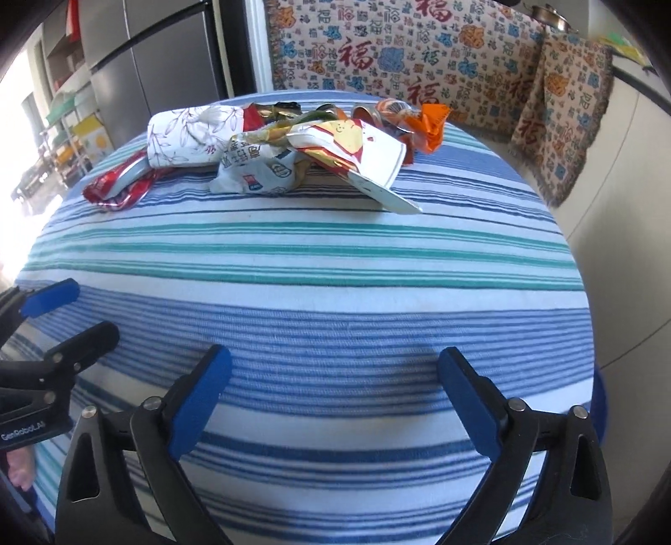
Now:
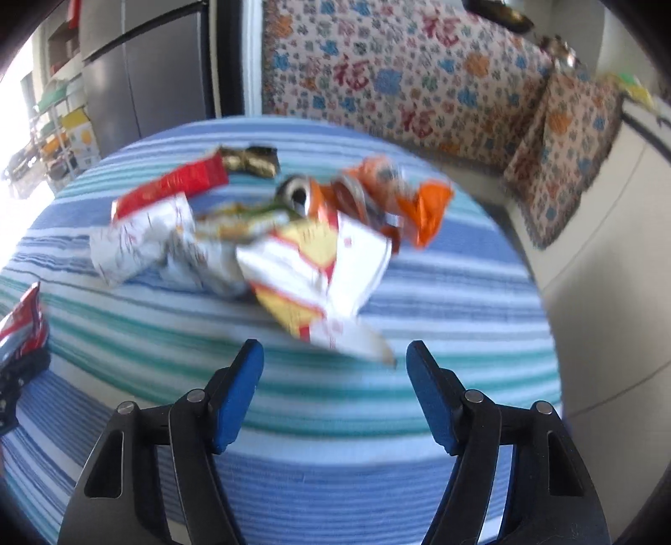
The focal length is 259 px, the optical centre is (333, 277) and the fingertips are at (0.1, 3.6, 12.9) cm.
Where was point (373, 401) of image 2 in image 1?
[408, 258]
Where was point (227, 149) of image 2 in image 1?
[259, 104]
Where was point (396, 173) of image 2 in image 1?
[403, 106]
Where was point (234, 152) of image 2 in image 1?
[265, 106]
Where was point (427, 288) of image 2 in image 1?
[441, 185]
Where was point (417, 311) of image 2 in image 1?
[434, 200]
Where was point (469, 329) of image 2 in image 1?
[483, 217]
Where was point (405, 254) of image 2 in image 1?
[419, 164]
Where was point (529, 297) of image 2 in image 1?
[535, 202]
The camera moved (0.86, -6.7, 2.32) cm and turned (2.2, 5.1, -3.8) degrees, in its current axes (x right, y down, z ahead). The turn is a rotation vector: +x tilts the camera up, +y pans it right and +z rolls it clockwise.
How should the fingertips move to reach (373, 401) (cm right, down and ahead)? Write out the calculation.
Same point in image 1: (408, 258)
Lens distortion: too large to triangulate
Depth: about 12.0 cm
Right of the camera: about 2.0 cm
Down from the camera: about 6.3 cm
Offset = (right, down, depth) - fingertips = (2.0, 6.3, 12.0) - (0.1, 3.6, 12.9) = (1.9, 2.7, -0.9) cm
If I closed now, would that point be between the fingertips? no
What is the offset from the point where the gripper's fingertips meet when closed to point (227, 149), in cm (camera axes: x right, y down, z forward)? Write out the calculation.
Same point in image 1: (259, 104)
Lens distortion: too large to triangulate
Depth: about 21.0 cm
Right of the camera: about -10.1 cm
Down from the camera: about -12.3 cm
Offset = (right, down, depth) - fingertips = (-10.1, -12.3, 21.0) - (0.1, 3.6, 12.9) = (-10.2, -15.9, 8.1) cm
If I closed now, would that point be between the fingertips? no
